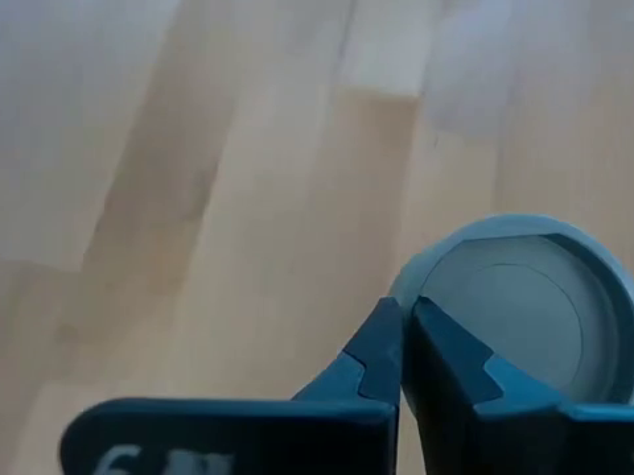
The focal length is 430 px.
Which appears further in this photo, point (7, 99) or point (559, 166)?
point (7, 99)

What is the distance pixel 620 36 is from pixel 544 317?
0.711ft

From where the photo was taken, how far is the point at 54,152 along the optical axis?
8.90 inches

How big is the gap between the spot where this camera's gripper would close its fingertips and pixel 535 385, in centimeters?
4.9

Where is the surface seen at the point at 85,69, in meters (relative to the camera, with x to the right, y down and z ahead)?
(-0.121, -0.089, 0.239)

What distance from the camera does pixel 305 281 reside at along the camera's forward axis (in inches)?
8.01

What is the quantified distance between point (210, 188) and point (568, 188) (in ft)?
0.603

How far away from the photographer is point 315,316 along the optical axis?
0.199 metres

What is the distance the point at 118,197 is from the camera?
218 mm

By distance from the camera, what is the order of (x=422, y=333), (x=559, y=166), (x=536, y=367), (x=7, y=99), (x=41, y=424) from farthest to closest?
1. (x=7, y=99)
2. (x=559, y=166)
3. (x=41, y=424)
4. (x=536, y=367)
5. (x=422, y=333)

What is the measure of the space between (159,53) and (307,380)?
7.42 inches

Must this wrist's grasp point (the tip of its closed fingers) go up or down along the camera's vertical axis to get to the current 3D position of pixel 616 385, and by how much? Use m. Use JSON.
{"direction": "down", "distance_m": 0.025}

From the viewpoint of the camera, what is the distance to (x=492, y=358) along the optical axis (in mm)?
69

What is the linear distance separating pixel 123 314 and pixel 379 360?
16.6 cm

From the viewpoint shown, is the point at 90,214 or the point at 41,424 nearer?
the point at 41,424

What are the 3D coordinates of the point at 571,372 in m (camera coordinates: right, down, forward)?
(0.076, 0.040, 0.119)

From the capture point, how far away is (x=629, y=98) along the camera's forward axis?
0.224 metres

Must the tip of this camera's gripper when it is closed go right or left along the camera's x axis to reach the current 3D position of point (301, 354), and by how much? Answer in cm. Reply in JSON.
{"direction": "left", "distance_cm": 2.8}

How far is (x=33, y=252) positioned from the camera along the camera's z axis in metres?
0.212

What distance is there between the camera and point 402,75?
0.761 ft

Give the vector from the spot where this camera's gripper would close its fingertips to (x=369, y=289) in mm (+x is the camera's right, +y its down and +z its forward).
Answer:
(3, 4, 94)

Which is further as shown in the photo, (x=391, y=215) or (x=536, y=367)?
(x=391, y=215)

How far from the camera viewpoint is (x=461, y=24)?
24.0cm

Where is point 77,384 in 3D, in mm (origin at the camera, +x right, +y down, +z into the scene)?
(-103, 64, 195)

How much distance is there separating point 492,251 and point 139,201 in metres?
0.169

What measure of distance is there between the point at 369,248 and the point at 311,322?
45mm

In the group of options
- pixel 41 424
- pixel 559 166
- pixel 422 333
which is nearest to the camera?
pixel 422 333
